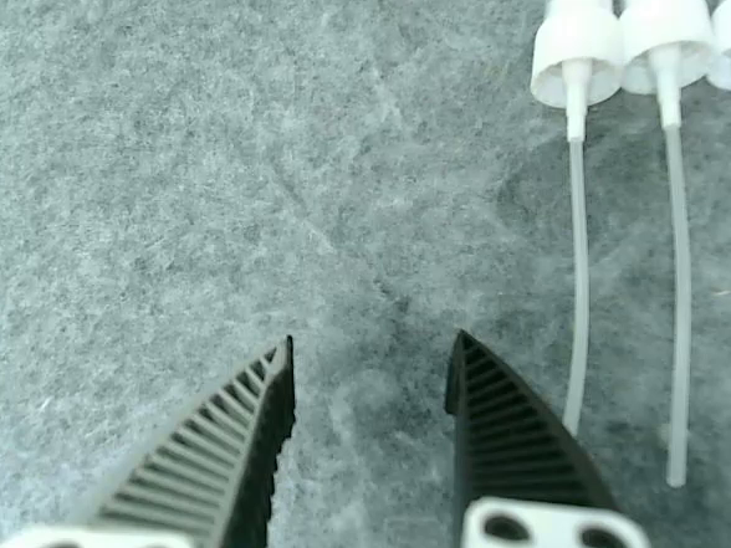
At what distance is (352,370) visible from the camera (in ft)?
0.47

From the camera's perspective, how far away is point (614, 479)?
0.428ft

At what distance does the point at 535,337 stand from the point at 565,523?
0.07 meters

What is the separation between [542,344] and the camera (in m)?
0.14

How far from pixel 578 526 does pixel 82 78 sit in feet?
0.60

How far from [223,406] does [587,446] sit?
85mm

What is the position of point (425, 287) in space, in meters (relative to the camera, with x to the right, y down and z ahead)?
(0.016, 0.004, 0.146)

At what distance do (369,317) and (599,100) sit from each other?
0.08 m

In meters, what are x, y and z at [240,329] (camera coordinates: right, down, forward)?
(-0.034, 0.015, 0.151)

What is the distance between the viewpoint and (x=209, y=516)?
8.0 centimetres

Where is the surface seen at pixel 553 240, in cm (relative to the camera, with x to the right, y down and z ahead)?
(4.8, -0.9, 14.4)

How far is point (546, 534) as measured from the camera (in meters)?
0.08

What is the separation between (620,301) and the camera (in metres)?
0.14

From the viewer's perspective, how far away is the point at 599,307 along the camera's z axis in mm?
139

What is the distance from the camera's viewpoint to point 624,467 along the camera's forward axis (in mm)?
131

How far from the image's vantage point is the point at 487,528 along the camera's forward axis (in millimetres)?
79

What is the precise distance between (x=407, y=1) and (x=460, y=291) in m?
0.09

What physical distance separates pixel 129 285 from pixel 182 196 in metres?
0.03
